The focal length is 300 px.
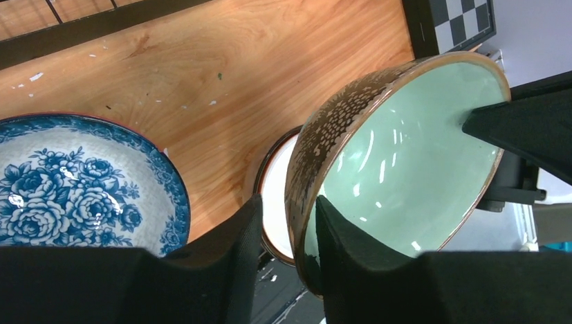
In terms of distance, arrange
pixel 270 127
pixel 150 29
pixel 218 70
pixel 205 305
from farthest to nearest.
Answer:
1. pixel 270 127
2. pixel 218 70
3. pixel 150 29
4. pixel 205 305

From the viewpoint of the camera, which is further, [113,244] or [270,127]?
[270,127]

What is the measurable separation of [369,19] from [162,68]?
25.7 centimetres

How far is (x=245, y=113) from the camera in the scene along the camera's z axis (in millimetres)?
292

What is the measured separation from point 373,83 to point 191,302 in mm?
89

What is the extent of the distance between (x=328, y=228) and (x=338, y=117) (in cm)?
3.8

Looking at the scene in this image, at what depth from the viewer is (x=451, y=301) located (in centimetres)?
3.1

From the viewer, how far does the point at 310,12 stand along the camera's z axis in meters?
0.321

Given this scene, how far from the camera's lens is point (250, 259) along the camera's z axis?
0.089 m

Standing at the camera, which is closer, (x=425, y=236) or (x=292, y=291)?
(x=425, y=236)

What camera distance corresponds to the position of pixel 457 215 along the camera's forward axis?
161mm

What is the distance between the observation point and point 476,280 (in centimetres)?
3.2

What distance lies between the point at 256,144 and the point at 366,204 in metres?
0.158

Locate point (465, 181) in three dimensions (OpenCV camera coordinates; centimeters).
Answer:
(9.7, 1.0, 15.9)

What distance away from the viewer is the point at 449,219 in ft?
0.532

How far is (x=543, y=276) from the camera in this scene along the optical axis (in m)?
0.033

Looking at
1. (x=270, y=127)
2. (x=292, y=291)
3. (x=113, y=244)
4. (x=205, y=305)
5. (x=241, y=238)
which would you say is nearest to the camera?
(x=205, y=305)

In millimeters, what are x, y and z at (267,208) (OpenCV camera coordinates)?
(-14, 36, 233)

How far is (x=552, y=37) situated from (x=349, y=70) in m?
0.391

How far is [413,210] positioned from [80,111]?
24.1 cm

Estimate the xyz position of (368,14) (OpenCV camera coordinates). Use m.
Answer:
(0.102, -0.182, 0.366)

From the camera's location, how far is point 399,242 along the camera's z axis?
165 millimetres

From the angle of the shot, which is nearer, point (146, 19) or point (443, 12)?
point (146, 19)
